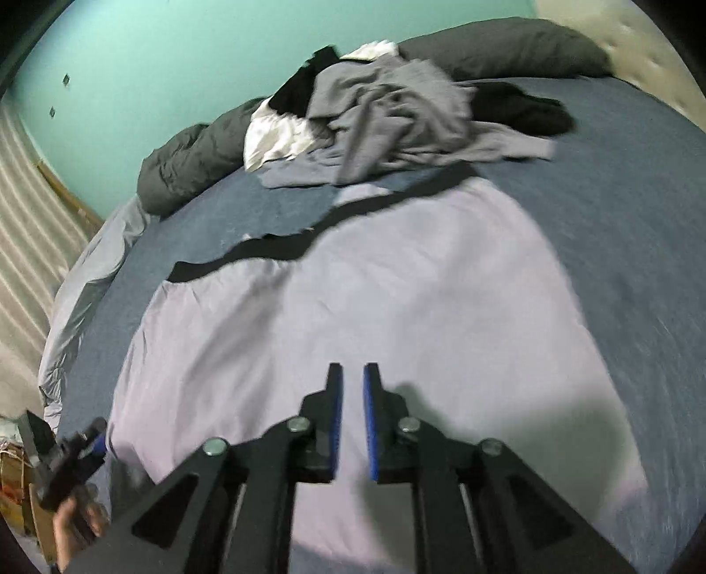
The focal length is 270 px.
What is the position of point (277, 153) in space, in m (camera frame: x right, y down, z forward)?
(-0.187, -0.381, 0.590)

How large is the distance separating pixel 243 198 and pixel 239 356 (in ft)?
1.44

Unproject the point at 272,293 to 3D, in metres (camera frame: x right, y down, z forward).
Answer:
(-0.083, -0.013, 0.274)

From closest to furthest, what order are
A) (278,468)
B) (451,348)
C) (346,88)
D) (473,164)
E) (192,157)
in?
(278,468) < (451,348) < (473,164) < (346,88) < (192,157)

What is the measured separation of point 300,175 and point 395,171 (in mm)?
185

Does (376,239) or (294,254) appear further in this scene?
(294,254)

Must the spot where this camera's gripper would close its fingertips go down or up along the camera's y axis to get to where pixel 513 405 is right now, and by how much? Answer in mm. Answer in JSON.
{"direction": "down", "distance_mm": 24}

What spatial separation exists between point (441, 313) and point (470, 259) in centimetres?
5.1

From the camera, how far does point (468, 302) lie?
0.18 meters

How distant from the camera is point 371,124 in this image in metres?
0.33

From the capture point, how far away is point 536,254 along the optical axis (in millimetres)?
176

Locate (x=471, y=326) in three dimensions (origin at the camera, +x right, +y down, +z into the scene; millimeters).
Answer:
(82, 14, 175)

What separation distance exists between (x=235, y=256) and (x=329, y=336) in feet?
0.60

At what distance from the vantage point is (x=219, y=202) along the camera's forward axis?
613 millimetres

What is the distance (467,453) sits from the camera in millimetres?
69

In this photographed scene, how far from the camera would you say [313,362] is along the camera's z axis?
8.31 inches

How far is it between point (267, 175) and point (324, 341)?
1.510ft

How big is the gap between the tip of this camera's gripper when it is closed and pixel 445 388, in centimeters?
6.9

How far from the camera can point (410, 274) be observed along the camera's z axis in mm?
216

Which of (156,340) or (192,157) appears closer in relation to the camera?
(156,340)

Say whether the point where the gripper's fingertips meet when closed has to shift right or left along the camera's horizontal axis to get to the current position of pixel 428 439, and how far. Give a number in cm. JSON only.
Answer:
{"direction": "right", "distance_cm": 2.1}

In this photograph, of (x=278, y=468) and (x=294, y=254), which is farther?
(x=294, y=254)

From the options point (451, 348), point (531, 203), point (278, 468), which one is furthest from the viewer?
point (531, 203)

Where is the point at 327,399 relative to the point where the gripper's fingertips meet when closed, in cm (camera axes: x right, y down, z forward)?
(-1.0, -0.2, -3.3)

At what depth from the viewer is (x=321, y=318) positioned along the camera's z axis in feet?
0.75

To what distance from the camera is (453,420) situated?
148 mm

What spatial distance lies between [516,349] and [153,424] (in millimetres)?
306
